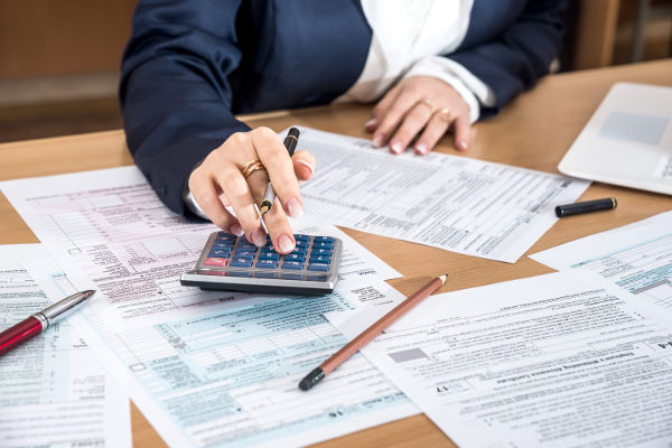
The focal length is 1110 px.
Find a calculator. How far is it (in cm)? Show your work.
Pixel: (267, 266)
Endpoints: (183, 273), (338, 264)
Span in pixels = √((338 − 183)² + (273 − 264)²) = 155 px
Actual span ≈ 13.0 cm
Distance = focal length × actual span ÷ span in pixels = 1110 × 13.0 ÷ 155 = 93.1 cm
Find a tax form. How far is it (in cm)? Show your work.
Pixel: (434, 197)
Endpoints: (304, 184), (554, 217)
Span in pixels = √((554 − 304)² + (217 − 184)²) = 252 px
Actual span ≈ 25.0 cm
Distance = focal length × actual span ÷ span in pixels = 1110 × 25.0 ÷ 252 = 110.1 cm
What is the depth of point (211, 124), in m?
1.127
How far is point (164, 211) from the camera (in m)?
1.067
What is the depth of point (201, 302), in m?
0.908
